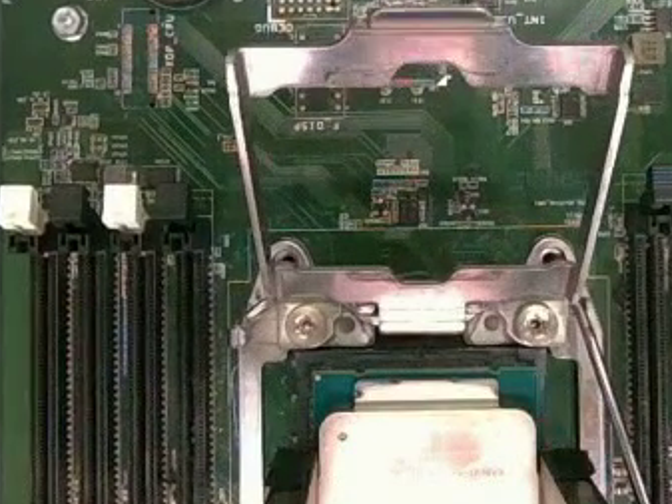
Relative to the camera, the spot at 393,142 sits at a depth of 0.165 metres.
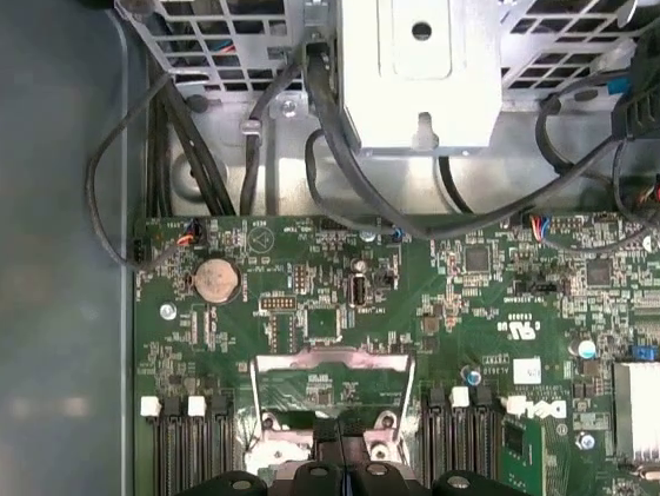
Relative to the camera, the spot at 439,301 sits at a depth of 0.221 metres.
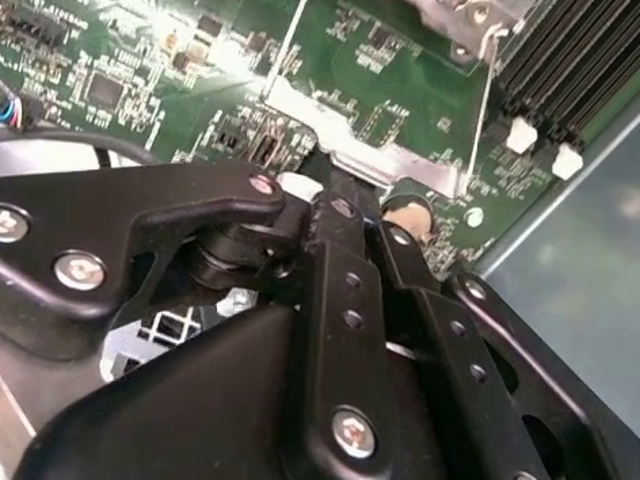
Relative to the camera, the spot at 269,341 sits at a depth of 0.080 metres.
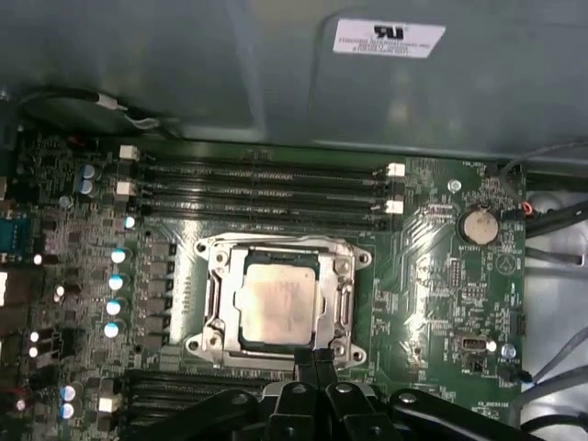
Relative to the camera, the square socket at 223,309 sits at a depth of 0.203 metres.
